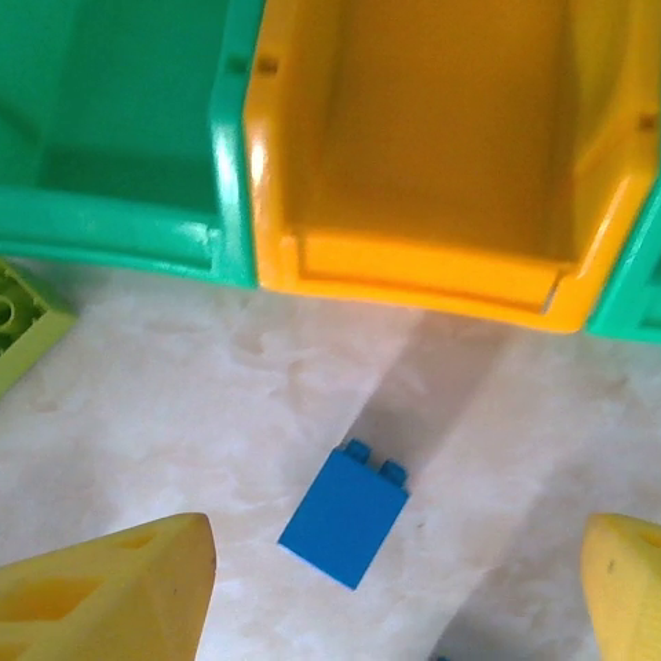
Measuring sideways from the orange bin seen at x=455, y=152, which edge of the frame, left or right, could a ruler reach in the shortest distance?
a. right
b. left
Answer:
a. right
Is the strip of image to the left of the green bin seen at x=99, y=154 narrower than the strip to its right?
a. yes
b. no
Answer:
a. yes
